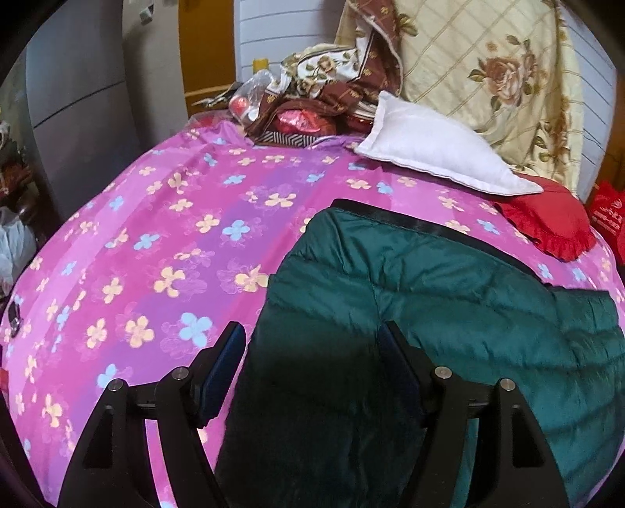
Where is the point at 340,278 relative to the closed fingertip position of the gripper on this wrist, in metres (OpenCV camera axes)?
(0.017, -0.025, 0.016)

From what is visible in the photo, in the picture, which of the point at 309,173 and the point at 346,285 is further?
the point at 309,173

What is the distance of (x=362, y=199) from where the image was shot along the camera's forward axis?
37.0 cm

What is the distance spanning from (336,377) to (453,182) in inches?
19.40

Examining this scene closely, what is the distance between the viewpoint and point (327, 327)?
0.425ft

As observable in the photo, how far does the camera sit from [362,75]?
22.24 inches

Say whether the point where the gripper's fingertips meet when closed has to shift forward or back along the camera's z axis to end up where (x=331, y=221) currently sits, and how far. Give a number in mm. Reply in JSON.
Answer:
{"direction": "forward", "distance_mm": 33}

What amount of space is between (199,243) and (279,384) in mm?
244

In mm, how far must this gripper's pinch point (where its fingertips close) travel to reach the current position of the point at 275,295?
33

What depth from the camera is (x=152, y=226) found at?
0.320 m

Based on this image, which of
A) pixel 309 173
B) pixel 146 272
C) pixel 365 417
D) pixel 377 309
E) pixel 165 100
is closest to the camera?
pixel 365 417

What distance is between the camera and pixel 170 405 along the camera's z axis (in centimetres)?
5.5

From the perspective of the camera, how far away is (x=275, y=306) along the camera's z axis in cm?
14.4

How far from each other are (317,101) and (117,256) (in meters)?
0.637

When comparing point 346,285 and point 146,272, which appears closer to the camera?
point 346,285

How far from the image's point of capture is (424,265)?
0.449 feet

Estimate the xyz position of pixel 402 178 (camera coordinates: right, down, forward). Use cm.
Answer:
(17.4, -16.4, 42.7)

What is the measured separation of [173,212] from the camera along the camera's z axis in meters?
0.347

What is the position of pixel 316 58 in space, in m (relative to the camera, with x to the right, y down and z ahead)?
(0.013, -0.653, 0.564)

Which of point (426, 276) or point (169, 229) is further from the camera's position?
point (169, 229)

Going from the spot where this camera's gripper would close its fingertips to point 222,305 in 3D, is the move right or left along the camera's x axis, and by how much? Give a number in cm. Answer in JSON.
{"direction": "left", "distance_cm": 9.2}

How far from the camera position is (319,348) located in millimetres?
122

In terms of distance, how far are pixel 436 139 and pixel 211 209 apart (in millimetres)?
474

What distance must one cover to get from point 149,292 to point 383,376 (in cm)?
26.5

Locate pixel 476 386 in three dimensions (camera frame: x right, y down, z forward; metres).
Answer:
(0.061, 0.046, 0.066)

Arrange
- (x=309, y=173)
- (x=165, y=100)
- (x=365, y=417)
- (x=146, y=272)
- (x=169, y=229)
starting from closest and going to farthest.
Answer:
(x=365, y=417) < (x=146, y=272) < (x=169, y=229) < (x=309, y=173) < (x=165, y=100)

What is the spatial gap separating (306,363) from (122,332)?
0.225 meters
